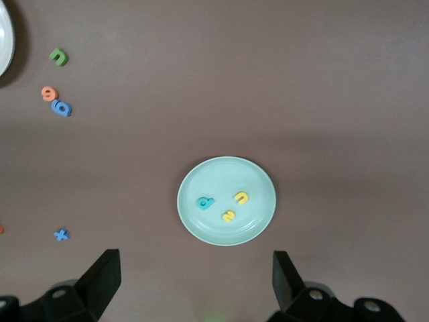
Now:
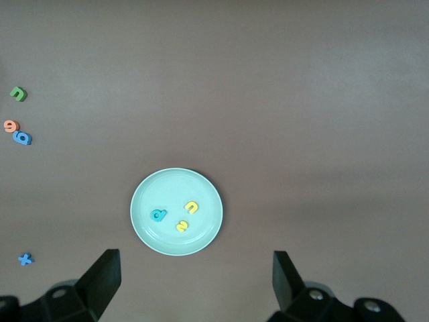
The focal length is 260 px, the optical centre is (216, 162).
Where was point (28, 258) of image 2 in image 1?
[64, 234]
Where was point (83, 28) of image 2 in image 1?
out of view
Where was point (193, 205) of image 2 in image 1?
[243, 196]
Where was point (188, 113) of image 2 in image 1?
[250, 96]
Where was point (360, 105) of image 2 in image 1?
out of view
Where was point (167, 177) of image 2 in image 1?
[220, 164]
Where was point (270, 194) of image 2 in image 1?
[326, 190]
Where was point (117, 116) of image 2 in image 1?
[170, 92]
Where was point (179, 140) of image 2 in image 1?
[236, 125]
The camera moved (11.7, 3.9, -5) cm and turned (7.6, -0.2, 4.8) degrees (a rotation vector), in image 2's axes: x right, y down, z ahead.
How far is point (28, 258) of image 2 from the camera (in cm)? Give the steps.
Same point in image 1: (64, 234)
Lens distortion: small
With the camera's turn undone = (64, 234) rotated by (-7.6, 0.2, -4.8) degrees = (66, 286)
Shift in x = 66 - 28 = 38 px
Pixels from centre = 66 - 216 = -150 px
Depth = (focal length · move right - pixels from centre · move ahead) / shift = (260 · 11.7 - (-150) · (-5)) / 38 = (3042 - 750) / 38 = 2292 / 38 = 60.3 cm
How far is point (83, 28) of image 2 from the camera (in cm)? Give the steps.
Same point in image 1: out of view, so can't triangulate
Depth by eye ≈ 52.3 cm
